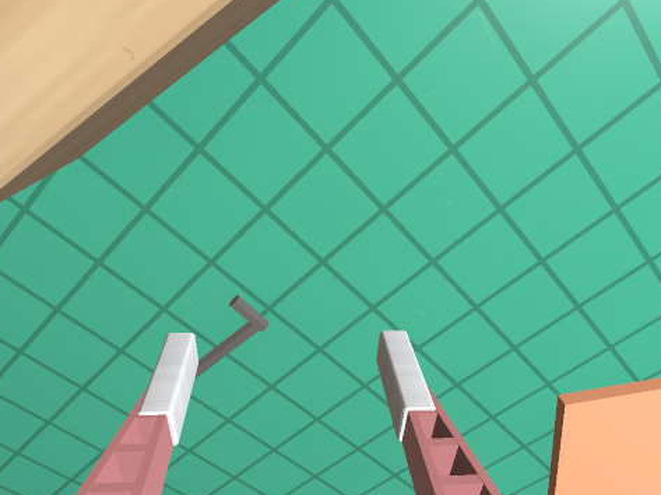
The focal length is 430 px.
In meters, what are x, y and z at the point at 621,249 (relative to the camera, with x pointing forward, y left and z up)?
(0.189, -0.122, -0.002)

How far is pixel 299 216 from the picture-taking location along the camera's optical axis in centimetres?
17.0

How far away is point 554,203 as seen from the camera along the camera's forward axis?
0.178m

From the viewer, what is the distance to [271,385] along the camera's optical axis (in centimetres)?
20.7

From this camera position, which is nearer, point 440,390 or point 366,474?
point 440,390

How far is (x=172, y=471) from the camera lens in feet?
0.754

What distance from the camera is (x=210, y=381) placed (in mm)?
203

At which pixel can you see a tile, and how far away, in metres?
[649, 443], 0.236 metres

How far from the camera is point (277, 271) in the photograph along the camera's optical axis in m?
0.180

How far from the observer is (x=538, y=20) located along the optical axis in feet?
0.489

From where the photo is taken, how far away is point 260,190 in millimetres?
165

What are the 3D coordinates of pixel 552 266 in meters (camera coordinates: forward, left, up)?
(0.190, -0.095, -0.009)

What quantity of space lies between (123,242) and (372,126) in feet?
0.354

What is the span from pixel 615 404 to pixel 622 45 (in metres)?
0.168

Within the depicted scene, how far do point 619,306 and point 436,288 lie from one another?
86mm

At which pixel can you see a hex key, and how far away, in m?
[236,337], 0.186 m

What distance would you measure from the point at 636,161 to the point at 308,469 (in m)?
0.215
